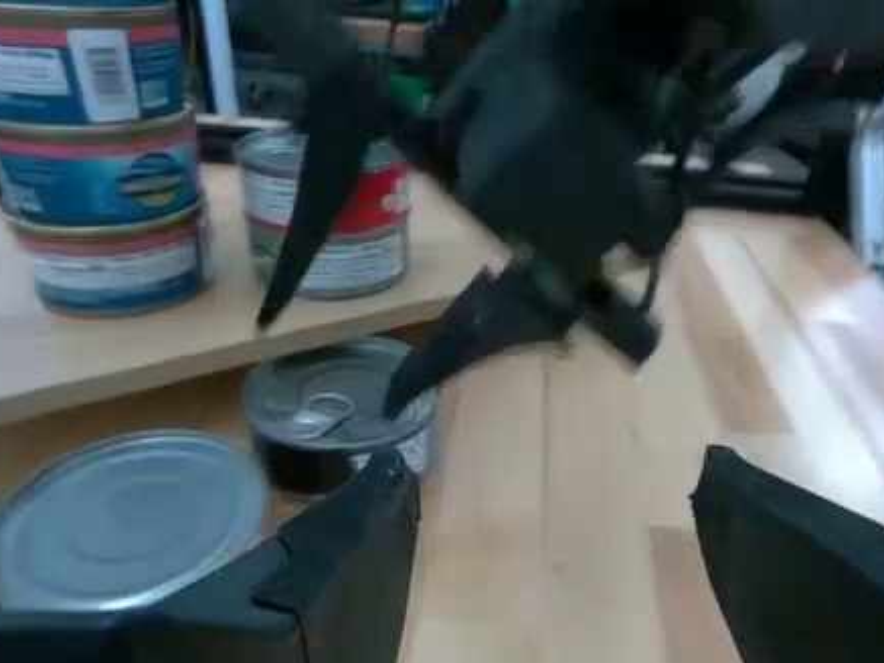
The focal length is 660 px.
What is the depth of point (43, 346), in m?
0.28
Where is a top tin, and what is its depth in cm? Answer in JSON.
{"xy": [134, 514], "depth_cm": 22.4}
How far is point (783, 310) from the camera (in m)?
0.47
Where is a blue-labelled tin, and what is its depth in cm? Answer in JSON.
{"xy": [85, 174], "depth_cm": 26.0}
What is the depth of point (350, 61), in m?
0.19
